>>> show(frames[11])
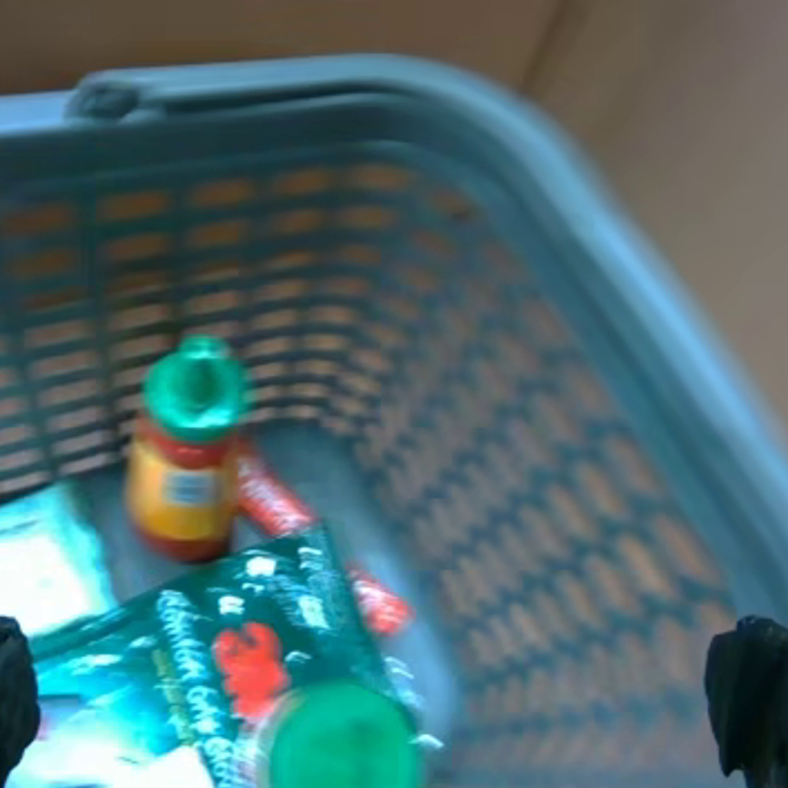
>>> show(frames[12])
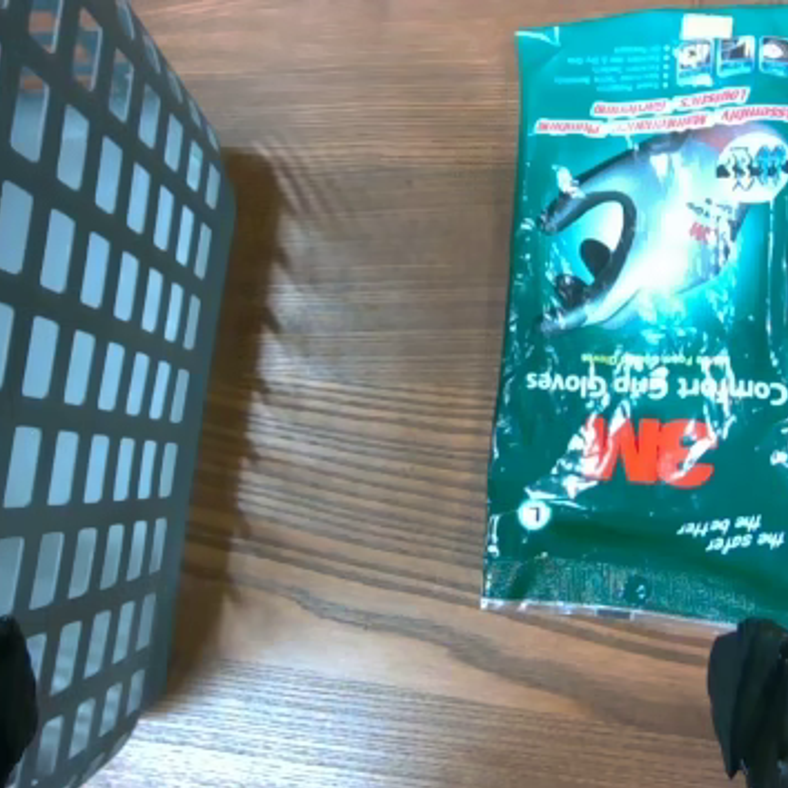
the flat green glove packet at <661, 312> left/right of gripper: right
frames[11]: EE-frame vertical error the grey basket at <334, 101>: 5.5 cm up
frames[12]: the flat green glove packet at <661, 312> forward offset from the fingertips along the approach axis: 24.9 cm
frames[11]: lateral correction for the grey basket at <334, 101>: left
